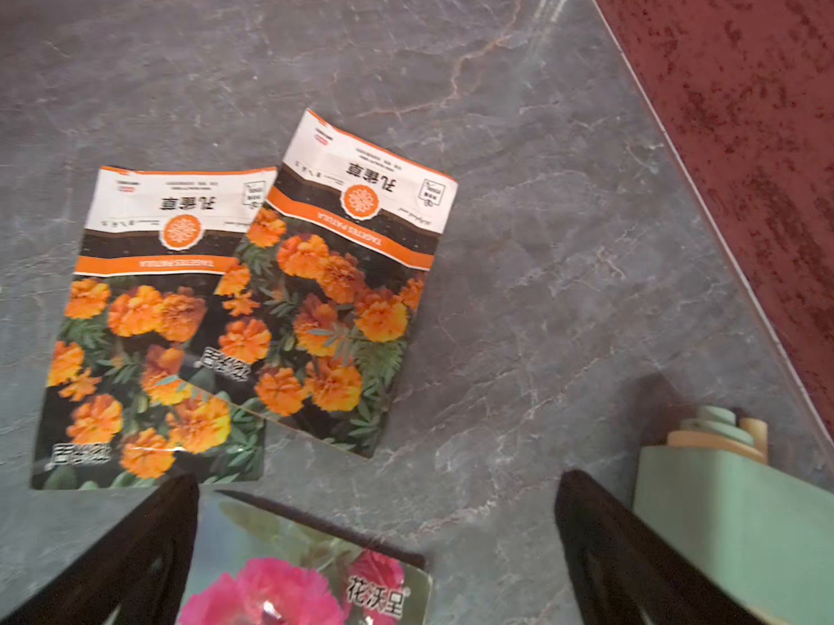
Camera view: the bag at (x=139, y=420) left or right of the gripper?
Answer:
left
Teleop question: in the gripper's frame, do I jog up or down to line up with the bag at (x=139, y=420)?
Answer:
down
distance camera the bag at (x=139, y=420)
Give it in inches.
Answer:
7.6
